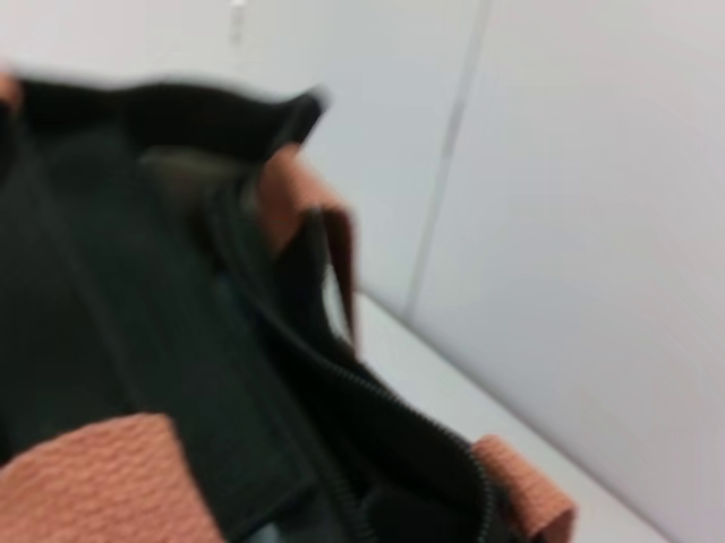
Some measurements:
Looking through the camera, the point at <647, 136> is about 45.5 centimetres away.
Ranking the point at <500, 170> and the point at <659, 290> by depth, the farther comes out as the point at <500, 170>.
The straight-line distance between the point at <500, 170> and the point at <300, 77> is 31.4 centimetres.
